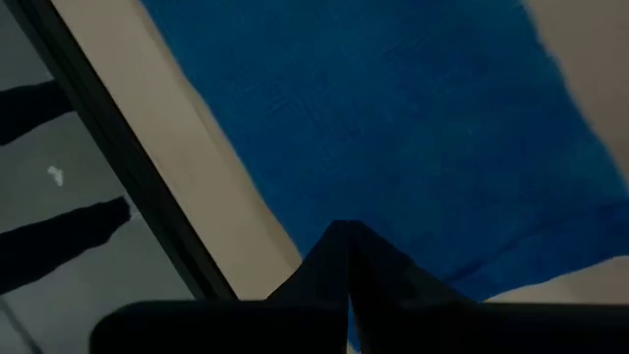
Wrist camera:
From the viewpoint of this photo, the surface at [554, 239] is 0.098 m away.
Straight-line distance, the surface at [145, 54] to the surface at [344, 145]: 0.083 m.
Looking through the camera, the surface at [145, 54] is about 0.120 m away.
